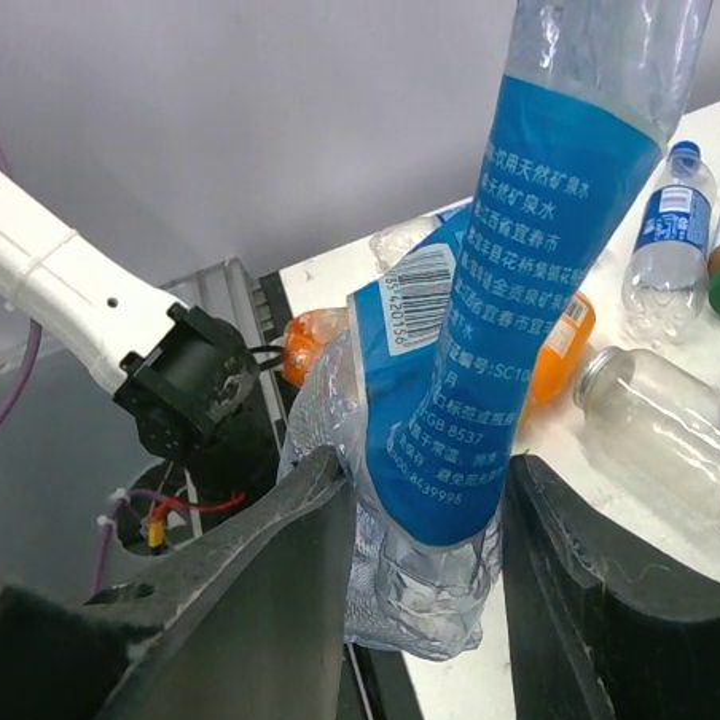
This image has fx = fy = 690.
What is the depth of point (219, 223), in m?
0.721
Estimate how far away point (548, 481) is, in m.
0.122
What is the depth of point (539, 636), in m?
0.093
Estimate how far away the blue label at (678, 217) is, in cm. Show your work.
Physical span ≈ 5.4 cm
Opposite edges: (644, 216), (709, 219)
Span in pixels = √((709 - 644)² + (219 - 216)²) = 65 px
Distance from the camera = focal length × physical span / span in pixels = 690 × 5.4 / 65 = 57.3 cm
